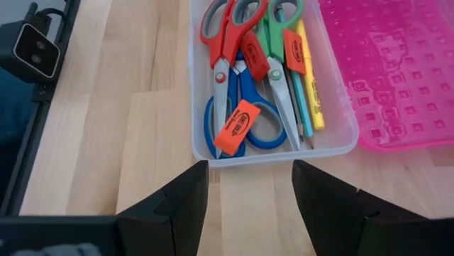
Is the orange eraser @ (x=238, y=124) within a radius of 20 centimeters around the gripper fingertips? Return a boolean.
True
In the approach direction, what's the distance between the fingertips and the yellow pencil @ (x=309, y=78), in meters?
0.13
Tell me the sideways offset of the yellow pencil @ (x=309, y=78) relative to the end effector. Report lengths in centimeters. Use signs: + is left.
-7
